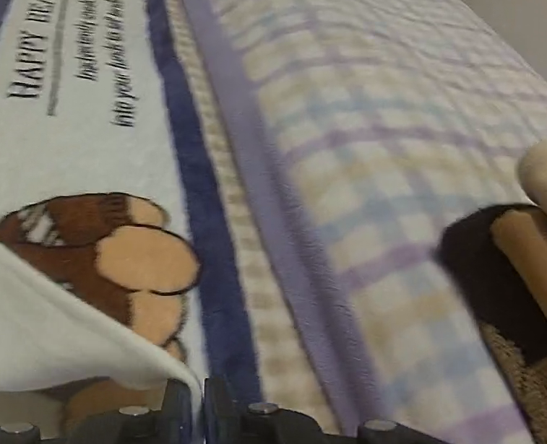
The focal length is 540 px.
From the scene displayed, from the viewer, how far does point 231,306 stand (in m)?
0.305

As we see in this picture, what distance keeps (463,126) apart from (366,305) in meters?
0.216

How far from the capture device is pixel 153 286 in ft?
0.959

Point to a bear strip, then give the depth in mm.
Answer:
(72, 57), 441 mm

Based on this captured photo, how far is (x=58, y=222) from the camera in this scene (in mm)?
297

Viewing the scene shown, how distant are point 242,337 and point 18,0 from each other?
441 millimetres

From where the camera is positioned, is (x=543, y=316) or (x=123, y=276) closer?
(x=543, y=316)

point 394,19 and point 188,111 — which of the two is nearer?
point 188,111

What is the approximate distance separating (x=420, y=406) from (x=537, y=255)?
8.9 centimetres

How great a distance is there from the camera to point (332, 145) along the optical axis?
0.353 metres

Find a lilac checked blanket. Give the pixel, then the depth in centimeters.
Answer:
(383,71), 43.7 centimeters

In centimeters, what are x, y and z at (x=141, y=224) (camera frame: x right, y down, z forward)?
(-8.0, 0.1, 32.2)

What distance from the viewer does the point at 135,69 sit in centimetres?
45.7

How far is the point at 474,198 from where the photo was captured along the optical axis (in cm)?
34.2

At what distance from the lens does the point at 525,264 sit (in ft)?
0.757

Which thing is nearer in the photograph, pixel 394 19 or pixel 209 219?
pixel 209 219

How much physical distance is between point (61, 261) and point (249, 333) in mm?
113

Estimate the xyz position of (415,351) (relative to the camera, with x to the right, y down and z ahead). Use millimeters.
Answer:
(72, 63, 256)

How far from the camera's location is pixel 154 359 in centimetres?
14.9
